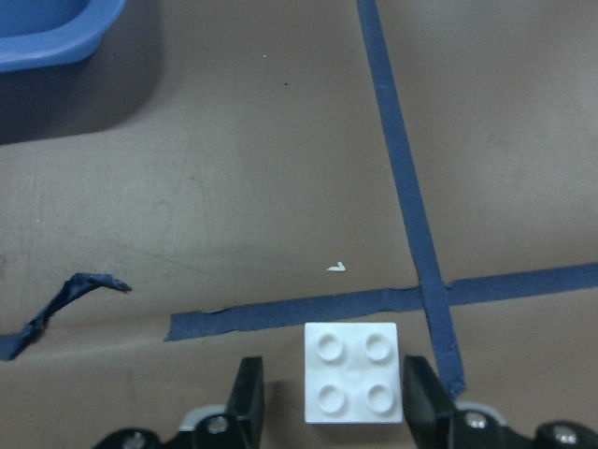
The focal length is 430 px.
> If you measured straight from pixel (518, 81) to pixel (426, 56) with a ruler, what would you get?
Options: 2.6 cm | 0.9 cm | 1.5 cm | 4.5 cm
4.5 cm
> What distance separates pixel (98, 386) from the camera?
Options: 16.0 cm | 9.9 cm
16.0 cm
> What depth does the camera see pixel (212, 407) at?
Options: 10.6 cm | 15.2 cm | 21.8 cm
15.2 cm
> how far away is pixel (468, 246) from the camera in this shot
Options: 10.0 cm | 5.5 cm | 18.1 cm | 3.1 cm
18.1 cm
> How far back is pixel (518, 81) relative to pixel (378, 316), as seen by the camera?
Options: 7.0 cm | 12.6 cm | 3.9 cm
3.9 cm
